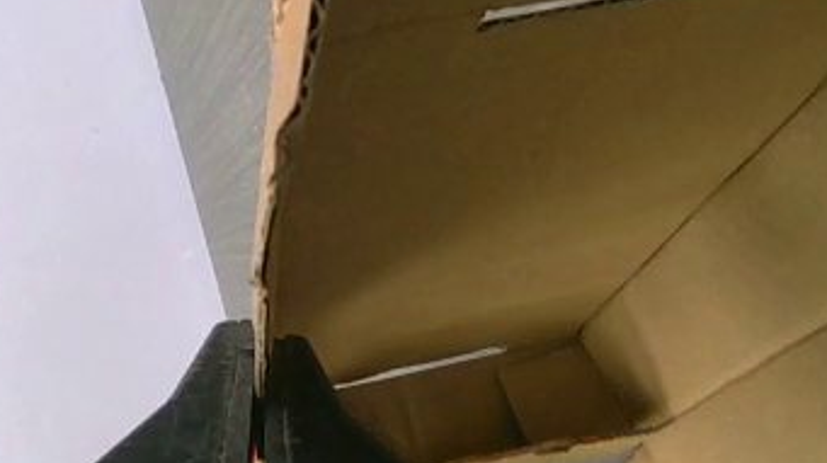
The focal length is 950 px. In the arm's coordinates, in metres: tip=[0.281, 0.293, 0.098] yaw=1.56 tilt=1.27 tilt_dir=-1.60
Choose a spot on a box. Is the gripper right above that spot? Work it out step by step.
Box: at (658, 151)
Going straight down, the gripper lands at: (486, 298)
Error right in the picture ≈ 0.003 m
Error up in the picture ≈ 0.029 m
Picture right, in the arm's axes = (cos(yaw), sin(yaw)) = (cos(1.56), sin(1.56)) = (0.011, 1.000)
Picture up, in the arm's axes = (-sin(yaw), cos(yaw)) = (-1.000, 0.011)
Move = error right × picture right + error up × picture up = 0.003 × (0.011, 1.000) + 0.029 × (-1.000, 0.011) = (-0.029, 0.003) m
New position = tip + move = (0.281, 0.293) + (-0.029, 0.003) = (0.252, 0.296) m
Length of the move = √((-0.029)² + 0.003²) = 0.029 m
Lined up (within 0.02 m)? 0.029 ≥ 0.02, so no
